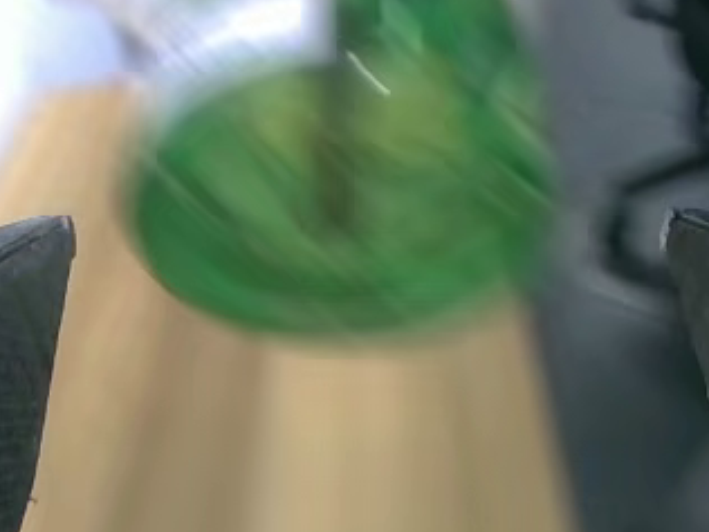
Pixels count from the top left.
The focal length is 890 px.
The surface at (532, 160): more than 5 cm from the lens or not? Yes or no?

yes

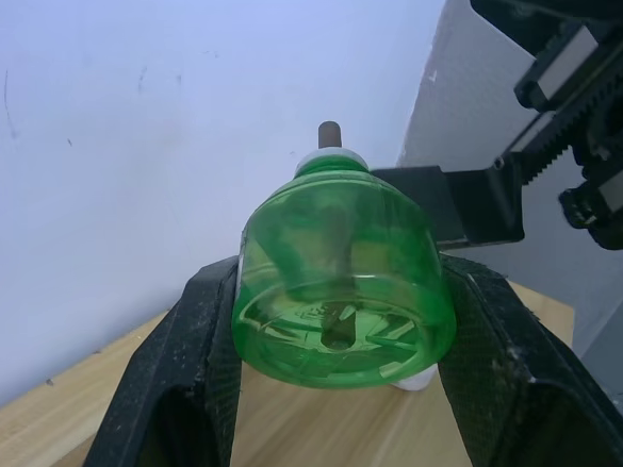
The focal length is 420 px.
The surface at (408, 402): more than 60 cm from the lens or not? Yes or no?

no

